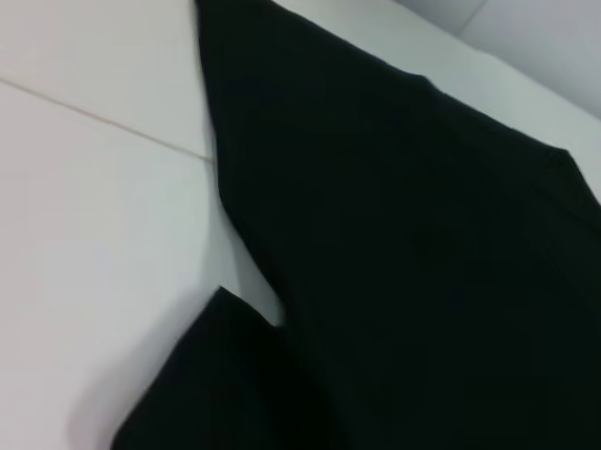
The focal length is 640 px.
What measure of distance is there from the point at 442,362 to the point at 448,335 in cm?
2.8

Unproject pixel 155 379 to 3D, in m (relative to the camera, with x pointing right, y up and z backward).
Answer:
(-0.057, -0.060, -0.251)

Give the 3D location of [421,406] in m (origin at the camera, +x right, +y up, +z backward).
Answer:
(0.062, -0.093, -0.326)

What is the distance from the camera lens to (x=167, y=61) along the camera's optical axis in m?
0.439

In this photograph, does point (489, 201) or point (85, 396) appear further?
point (489, 201)

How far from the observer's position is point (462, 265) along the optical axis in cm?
46.0

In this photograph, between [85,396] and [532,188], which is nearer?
[85,396]

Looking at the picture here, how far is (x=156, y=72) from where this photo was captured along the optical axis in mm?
420

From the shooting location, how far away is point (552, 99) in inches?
41.31

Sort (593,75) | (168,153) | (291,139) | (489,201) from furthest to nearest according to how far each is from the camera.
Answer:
(593,75) > (489,201) > (291,139) > (168,153)

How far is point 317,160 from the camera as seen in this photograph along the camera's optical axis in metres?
0.448

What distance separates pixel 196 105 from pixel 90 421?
0.793 feet

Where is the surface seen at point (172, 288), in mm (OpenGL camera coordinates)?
(-59, -29, -292)

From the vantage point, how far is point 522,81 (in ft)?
3.359

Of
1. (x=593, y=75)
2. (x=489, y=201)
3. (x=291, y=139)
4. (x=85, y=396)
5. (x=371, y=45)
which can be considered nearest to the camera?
(x=85, y=396)

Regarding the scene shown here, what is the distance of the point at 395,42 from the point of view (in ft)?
2.572

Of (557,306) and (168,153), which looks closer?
(168,153)

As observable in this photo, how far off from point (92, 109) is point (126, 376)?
16.9 cm

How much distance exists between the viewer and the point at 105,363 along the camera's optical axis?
0.246 meters

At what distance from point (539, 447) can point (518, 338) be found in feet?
0.287

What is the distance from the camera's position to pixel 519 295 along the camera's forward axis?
0.476 metres

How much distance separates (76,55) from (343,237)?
0.193 m

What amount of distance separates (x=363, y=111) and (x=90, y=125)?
0.277m
